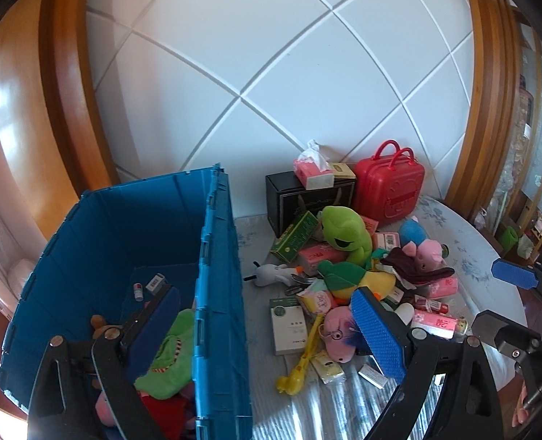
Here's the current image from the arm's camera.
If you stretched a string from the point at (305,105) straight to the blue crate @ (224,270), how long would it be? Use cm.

57.5 cm

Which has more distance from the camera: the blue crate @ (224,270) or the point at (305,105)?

the point at (305,105)

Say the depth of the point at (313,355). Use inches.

16.3 in

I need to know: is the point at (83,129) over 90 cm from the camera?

nope

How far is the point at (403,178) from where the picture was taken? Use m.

0.638 m

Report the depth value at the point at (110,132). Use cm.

53.6 cm

